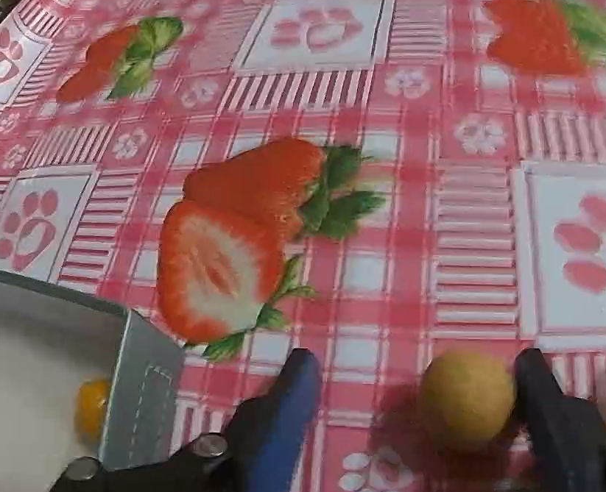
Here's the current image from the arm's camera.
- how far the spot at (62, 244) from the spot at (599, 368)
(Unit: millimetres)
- 212mm.
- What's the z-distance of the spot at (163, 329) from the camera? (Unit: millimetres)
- 152mm.
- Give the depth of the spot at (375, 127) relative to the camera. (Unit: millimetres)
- 173mm.
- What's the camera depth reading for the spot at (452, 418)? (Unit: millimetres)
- 98mm.
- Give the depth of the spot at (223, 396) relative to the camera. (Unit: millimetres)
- 135mm.
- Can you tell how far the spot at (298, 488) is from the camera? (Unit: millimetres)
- 116mm.
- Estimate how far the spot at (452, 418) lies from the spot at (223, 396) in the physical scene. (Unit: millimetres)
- 71mm.
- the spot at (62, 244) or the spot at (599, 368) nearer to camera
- The spot at (599, 368).
